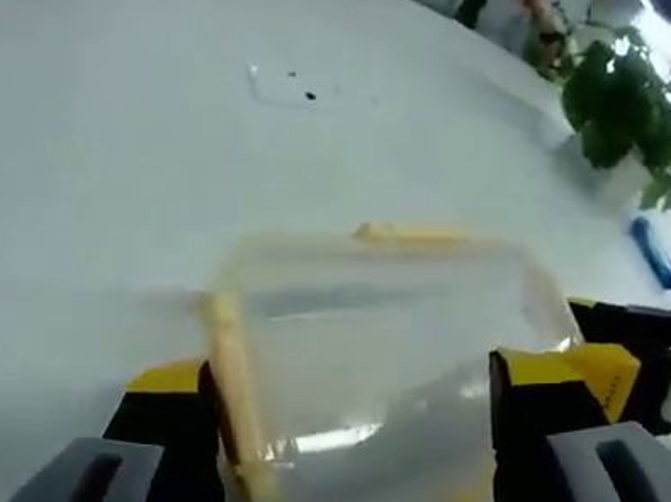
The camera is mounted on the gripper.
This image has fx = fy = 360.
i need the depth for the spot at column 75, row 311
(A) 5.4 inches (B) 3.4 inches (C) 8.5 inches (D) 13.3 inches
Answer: (A)
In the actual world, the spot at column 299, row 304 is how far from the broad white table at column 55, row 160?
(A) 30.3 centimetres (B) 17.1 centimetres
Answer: (B)
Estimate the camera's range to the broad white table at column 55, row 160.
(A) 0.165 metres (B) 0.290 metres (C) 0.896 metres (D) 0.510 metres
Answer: (A)
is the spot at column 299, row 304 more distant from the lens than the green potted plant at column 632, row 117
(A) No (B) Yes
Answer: (A)
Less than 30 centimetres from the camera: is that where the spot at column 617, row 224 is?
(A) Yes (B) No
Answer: (B)
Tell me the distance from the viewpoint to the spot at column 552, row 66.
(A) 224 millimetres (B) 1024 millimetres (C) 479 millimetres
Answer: (B)
